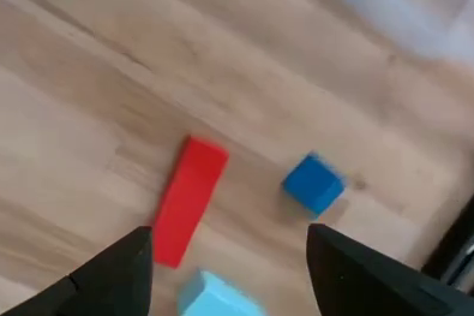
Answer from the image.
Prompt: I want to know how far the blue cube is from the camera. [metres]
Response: About 0.273 metres.

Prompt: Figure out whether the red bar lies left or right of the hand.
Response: For the red bar, it's left.

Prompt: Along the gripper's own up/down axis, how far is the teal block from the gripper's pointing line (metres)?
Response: 0.126 metres down relative to the gripper axis.

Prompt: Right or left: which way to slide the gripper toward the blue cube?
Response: It's right for the blue cube.

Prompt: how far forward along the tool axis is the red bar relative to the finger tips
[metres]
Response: 0.144 metres or so.

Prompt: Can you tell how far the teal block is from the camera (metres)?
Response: I'd say 0.267 metres.

